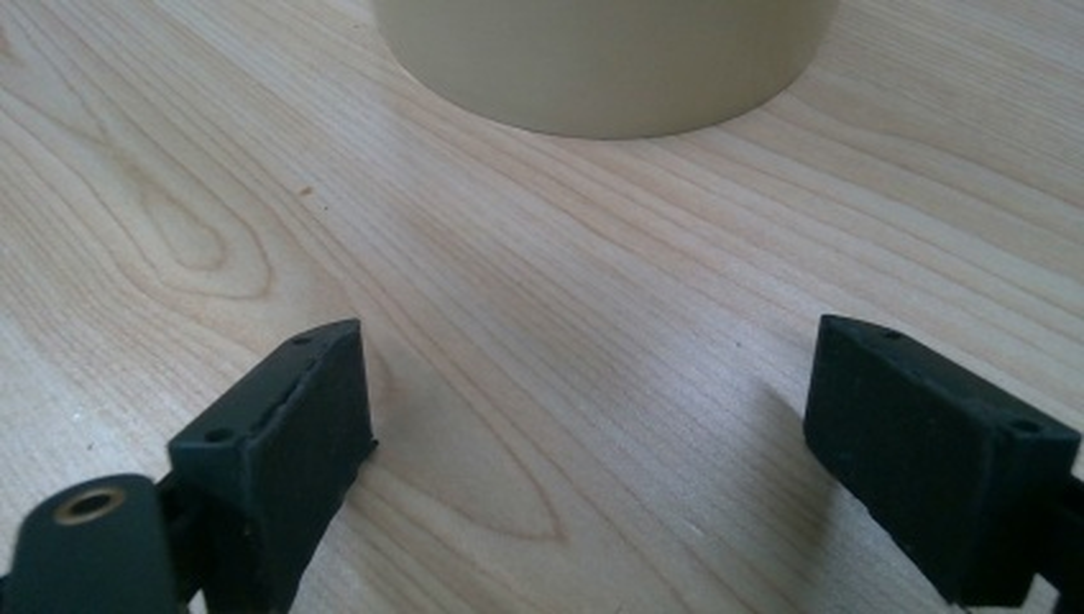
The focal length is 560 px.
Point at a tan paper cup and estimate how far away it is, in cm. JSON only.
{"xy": [604, 70], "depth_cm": 12.0}
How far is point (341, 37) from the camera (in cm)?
15.6
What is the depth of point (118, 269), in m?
0.118
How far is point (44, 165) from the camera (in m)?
0.132
